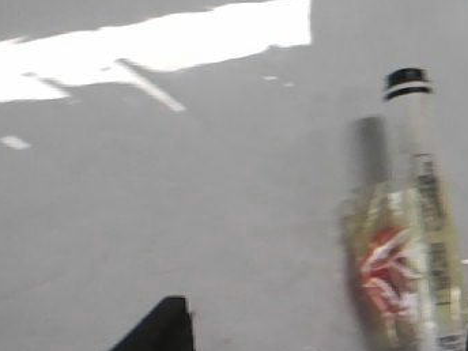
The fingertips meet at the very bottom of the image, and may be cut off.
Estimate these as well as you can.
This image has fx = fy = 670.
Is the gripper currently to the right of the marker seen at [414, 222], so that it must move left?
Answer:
No.
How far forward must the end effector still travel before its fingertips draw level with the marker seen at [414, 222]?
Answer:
Around 72mm forward.
